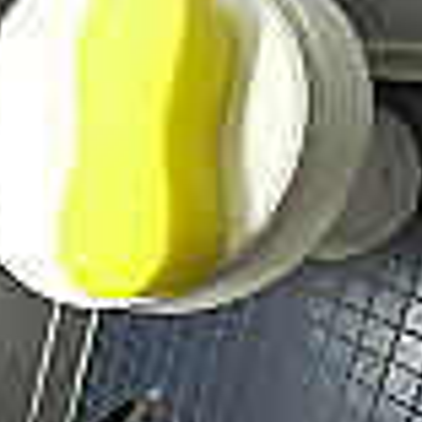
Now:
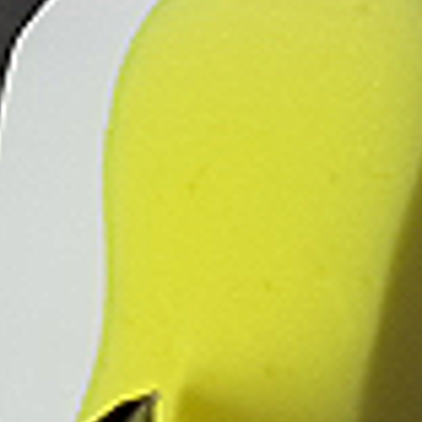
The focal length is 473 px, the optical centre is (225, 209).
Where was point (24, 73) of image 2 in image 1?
[8, 43]
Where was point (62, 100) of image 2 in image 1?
[37, 60]
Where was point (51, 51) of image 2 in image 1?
[28, 28]
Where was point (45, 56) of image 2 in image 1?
[24, 32]
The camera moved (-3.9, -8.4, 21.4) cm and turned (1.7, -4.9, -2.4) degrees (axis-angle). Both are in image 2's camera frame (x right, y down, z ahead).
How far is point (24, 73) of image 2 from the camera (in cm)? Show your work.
Same point in image 1: (8, 43)
Lens distortion: small
Without the rotation = (8, 43) rotated by (-1.7, 4.9, 2.4) degrees = (64, 56)
Disparity in x = 64 - 24 = 40 px
Pixels from centre = 64 - 225 = -161 px
Depth = (focal length * move right - pixels from centre * move ahead) / disparity = (473 * (-3.9) - (-161) * 21.4) / 40 = (-1844.7 - (-3445.4)) / 40 = 1600.7 / 40 = 40.0 cm
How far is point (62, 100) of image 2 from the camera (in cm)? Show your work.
Same point in image 1: (37, 60)
Lens distortion: small
Without the rotation = (37, 60) rotated by (-1.7, 4.9, 2.4) degrees = (90, 73)
Disparity in x = 90 - 62 = 28 px
Pixels from centre = 90 - 225 = -135 px
Depth = (focal length * move right - pixels from centre * move ahead) / disparity = (473 * (-3.9) - (-135) * 21.4) / 28 = (-1844.7 - (-2889)) / 28 = 1044.3 / 28 = 37.3 cm
